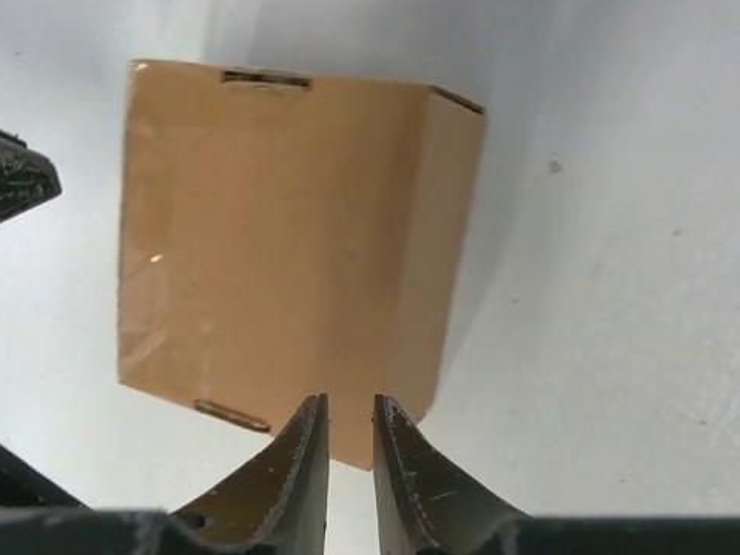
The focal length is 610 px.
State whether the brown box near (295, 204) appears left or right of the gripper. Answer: Left
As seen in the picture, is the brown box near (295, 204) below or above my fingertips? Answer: Above
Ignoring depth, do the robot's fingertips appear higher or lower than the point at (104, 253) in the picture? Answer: Lower
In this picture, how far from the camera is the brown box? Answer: 173mm
